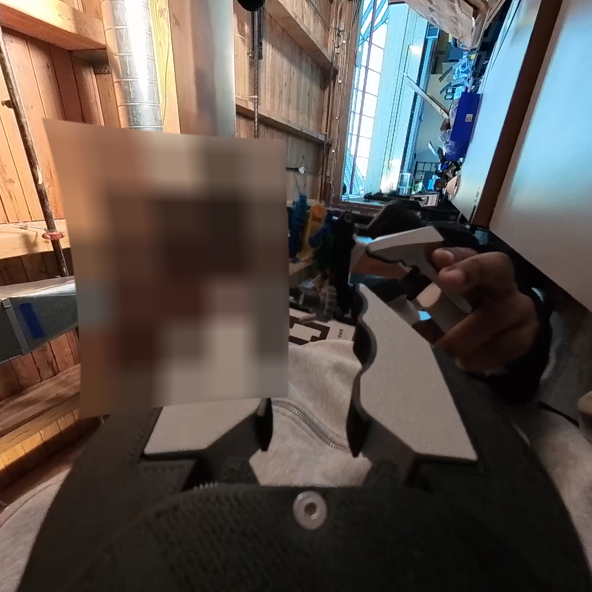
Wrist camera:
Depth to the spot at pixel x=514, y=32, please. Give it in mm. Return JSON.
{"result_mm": 783}

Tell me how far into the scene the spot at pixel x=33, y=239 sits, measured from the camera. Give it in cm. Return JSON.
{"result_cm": 186.2}

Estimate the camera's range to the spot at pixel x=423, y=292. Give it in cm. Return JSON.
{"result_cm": 22.7}

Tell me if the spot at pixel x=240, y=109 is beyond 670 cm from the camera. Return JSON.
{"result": false}

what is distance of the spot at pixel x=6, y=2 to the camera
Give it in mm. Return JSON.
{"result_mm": 1645}

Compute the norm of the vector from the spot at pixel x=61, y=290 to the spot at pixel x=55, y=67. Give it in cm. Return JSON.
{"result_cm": 165.8}

